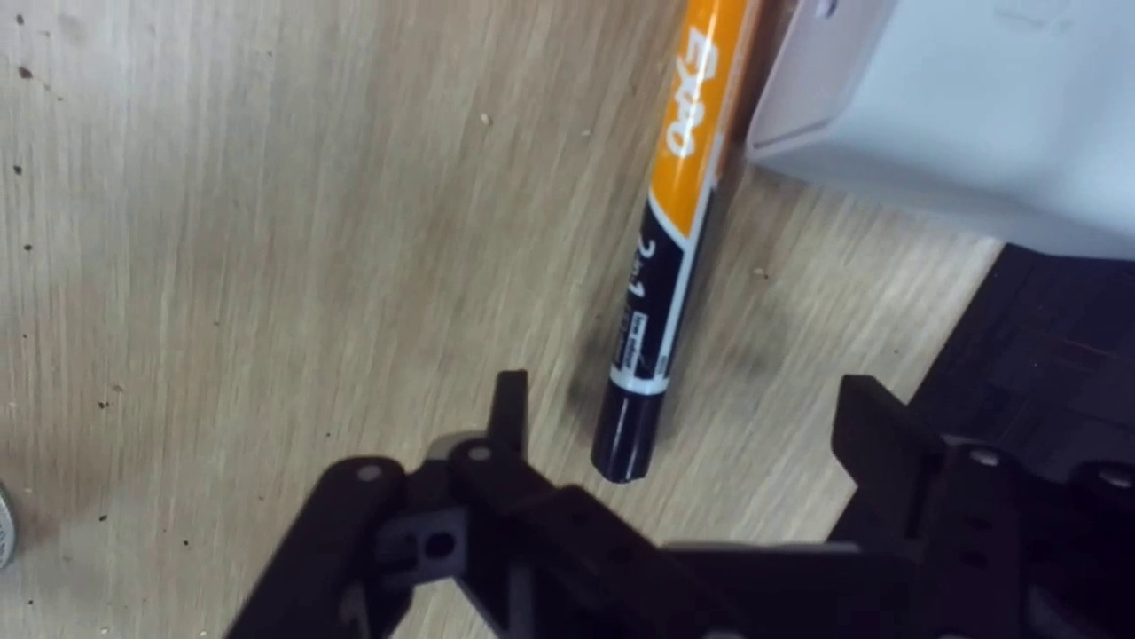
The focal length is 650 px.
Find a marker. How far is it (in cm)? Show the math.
Location: (661, 276)
Edge pixels: (639, 231), (700, 245)
Size in pixels = √((700 - 639)² + (245 - 231)²) = 63 px
Physical size ≈ 1.4 cm
Depth = focal length × physical size / size in pixels = 650 × 1.4 / 63 = 14.4 cm
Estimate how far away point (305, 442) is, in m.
0.199
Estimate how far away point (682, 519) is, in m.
0.202
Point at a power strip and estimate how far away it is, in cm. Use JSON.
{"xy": [958, 115], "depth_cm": 9.8}
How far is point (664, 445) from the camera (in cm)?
19.2
